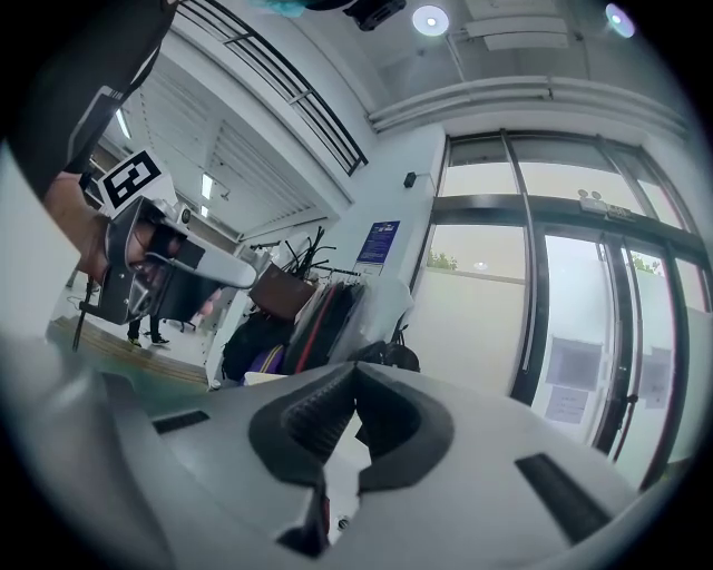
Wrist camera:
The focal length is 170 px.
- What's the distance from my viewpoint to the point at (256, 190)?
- approximately 251.4 centimetres
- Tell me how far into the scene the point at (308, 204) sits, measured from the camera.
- approximately 247.5 centimetres
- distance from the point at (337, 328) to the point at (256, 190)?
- approximately 298.6 centimetres
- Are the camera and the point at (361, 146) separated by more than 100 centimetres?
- yes
